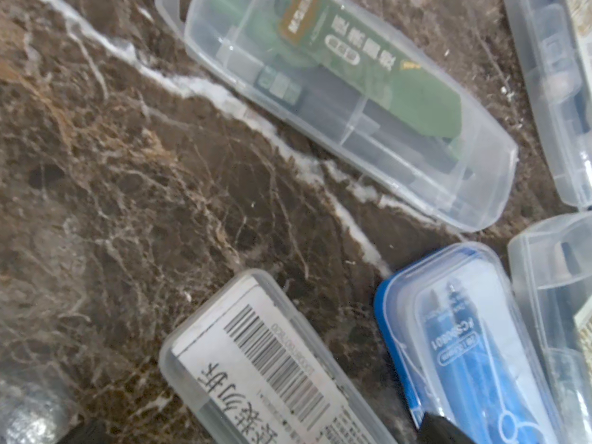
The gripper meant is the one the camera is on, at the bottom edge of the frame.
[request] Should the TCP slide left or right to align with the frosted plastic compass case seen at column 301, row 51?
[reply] Right
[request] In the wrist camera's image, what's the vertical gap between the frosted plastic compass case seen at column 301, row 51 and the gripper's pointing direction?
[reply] Up 9.7 cm
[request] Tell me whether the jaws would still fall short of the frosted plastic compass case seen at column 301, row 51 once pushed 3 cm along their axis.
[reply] Yes
